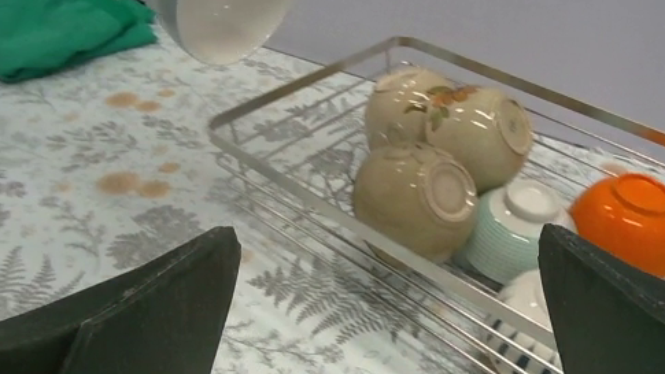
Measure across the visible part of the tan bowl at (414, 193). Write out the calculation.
Real span ≈ 10.2 cm
Opposite edges: (364, 164), (473, 227)
Span in pixels = √((473 - 364)² + (227 - 164)²) = 126 px
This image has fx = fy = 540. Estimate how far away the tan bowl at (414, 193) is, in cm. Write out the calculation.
Distance = focal length × real span / span in pixels = 540 × 10.2 / 126 = 43.7 cm
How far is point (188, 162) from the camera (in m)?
0.606
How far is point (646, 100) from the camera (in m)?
0.679
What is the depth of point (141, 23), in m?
0.837
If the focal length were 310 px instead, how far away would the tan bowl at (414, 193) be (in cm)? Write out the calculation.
Distance = focal length × real span / span in pixels = 310 × 10.2 / 126 = 25.1 cm
